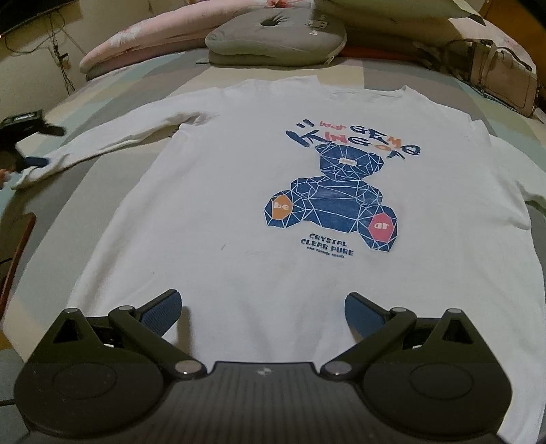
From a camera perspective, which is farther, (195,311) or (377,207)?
(377,207)

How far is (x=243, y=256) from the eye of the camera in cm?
17.5

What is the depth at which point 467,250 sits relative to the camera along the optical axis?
0.499 feet

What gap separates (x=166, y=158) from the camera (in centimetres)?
25.8

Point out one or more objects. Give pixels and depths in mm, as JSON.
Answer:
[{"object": "white shirt", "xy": [307, 170], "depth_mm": 222}]

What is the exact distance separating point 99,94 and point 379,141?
0.799 m

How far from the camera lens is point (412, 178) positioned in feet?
0.666

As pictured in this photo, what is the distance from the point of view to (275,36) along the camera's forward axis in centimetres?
40.0

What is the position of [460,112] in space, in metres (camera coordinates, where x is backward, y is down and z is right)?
(-0.271, -0.188, 0.305)

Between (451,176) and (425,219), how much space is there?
7.9 centimetres

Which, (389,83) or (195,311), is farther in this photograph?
(389,83)

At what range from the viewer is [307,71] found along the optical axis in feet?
1.334

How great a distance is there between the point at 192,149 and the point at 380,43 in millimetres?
626

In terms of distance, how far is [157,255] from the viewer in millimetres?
184

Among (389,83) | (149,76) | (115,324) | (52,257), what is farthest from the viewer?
(149,76)

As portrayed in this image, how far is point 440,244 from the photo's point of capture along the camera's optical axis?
16.0cm

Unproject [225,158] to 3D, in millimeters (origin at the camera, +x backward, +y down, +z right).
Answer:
(-248, -76, -39)

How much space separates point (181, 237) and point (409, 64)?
64.5 cm
